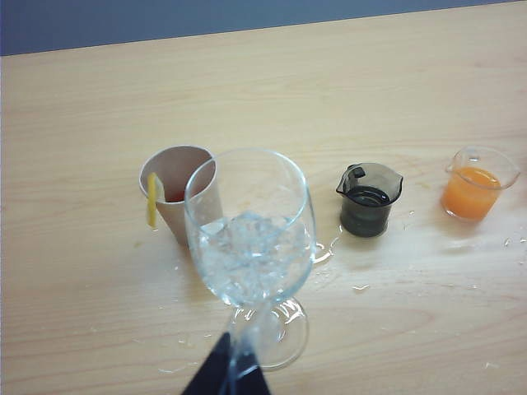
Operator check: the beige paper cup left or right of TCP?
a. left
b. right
a
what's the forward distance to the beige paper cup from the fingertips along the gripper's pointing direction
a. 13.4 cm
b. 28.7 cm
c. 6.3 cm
b
